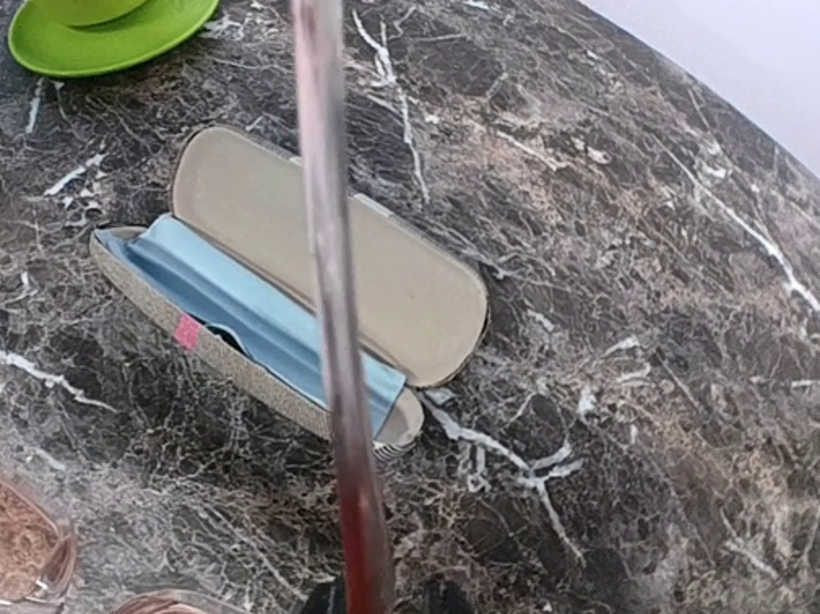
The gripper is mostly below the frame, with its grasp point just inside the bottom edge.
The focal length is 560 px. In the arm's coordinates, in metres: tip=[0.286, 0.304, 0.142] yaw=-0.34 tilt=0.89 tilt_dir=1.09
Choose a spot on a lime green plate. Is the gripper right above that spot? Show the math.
Lime green plate: pixel (54, 49)
Where the gripper would land: (332, 581)
Error right in the picture ~ -0.201 m
Error up in the picture ~ 0.293 m
Picture right, in the arm's axes = (cos(yaw), sin(yaw)) = (cos(-0.34), sin(-0.34)) = (0.943, -0.333)
Picture up, in the arm's axes = (-sin(yaw), cos(yaw)) = (0.333, 0.943)
Move = error right * picture right + error up * picture up = -0.201 * (0.943, -0.333) + 0.293 * (0.333, 0.943) = (-0.092, 0.343) m
Target = tip + move = (0.286, 0.304) + (-0.092, 0.343) = (0.194, 0.647) m
Length of the move = sqrt((-0.092)**2 + 0.343**2) = 0.355 m
Lined up (within 0.02 m)? 0.355 >= 0.02, so no
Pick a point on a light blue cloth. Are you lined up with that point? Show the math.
Light blue cloth: pixel (207, 281)
Where the gripper would land: (332, 581)
Error right in the picture ~ -0.062 m
Error up in the picture ~ 0.123 m
Picture right, in the arm's axes = (cos(yaw), sin(yaw)) = (cos(-0.34), sin(-0.34)) = (0.943, -0.333)
Picture up, in the arm's axes = (-sin(yaw), cos(yaw)) = (0.333, 0.943)
Move = error right * picture right + error up * picture up = -0.062 * (0.943, -0.333) + 0.123 * (0.333, 0.943) = (-0.018, 0.137) m
Target = tip + move = (0.286, 0.304) + (-0.018, 0.137) = (0.268, 0.441) m
Length of the move = sqrt((-0.018)**2 + 0.137**2) = 0.138 m
Lined up (within 0.02 m)? 0.138 >= 0.02, so no
